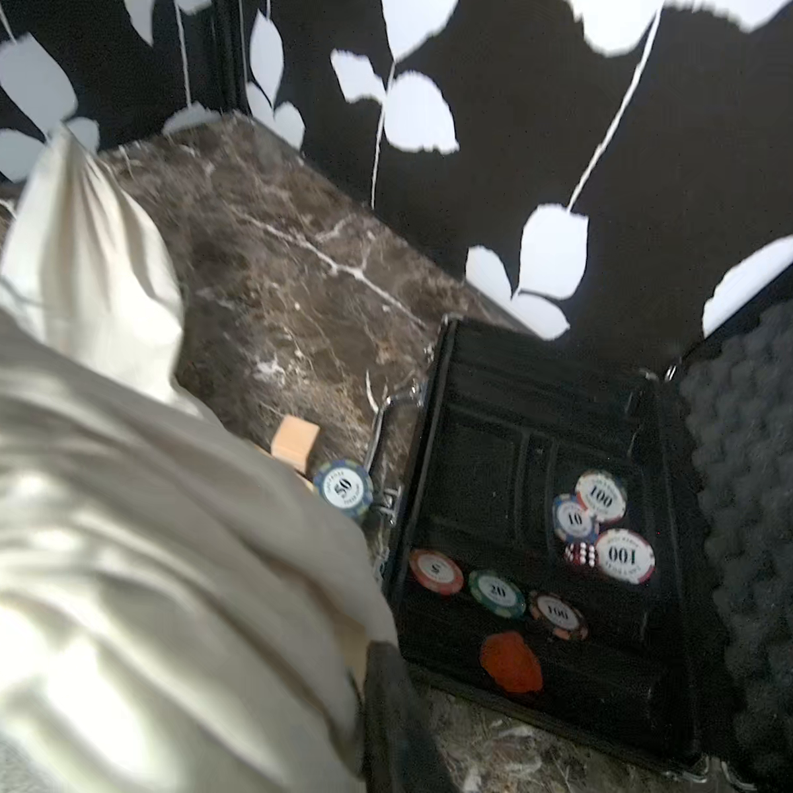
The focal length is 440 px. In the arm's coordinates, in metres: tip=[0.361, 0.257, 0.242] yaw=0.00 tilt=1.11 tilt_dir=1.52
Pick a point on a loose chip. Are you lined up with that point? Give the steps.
Loose chip: pixel (344, 485)
Spot straight below the gripper: (303, 726)
Offset right in the picture ≈ 0.017 m
Offset up in the picture ≈ 0.119 m
Picture right, in the arm's axes = (cos(yaw), sin(yaw)) = (cos(0.00), sin(0.00)) = (1.000, 0.000)
Picture up, in the arm's axes = (-sin(yaw), cos(yaw)) = (0.000, 1.000)
Move = offset right × picture right + offset up × picture up = 0.017 × (1.000, 0.000) + 0.119 × (0.000, 1.000) = (0.017, 0.119) m
Target = tip + move = (0.361, 0.257) + (0.017, 0.119) = (0.378, 0.376) m
Length of the move = √(0.017² + 0.119²) = 0.120 m
Lined up (within 0.02 m)? 0.120 ≥ 0.02, so no
